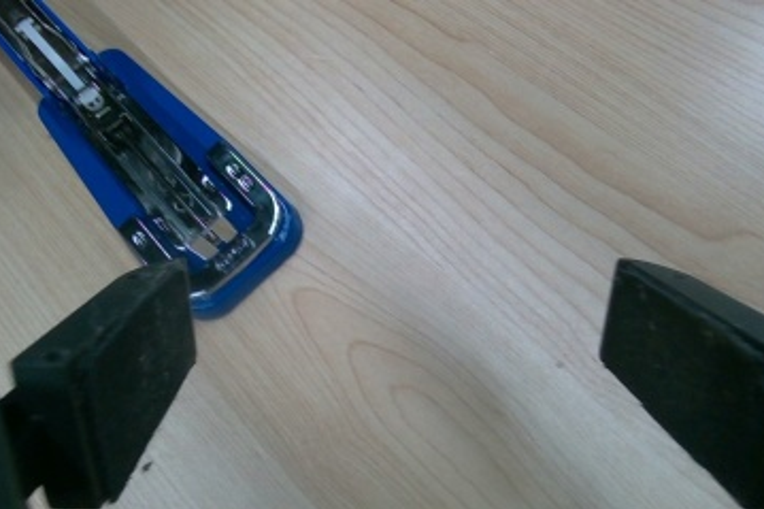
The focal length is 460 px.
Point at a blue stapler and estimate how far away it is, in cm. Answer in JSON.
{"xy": [194, 207], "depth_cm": 17.3}
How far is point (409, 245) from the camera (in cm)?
17.7
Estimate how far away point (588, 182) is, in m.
0.177
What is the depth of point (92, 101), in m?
0.175
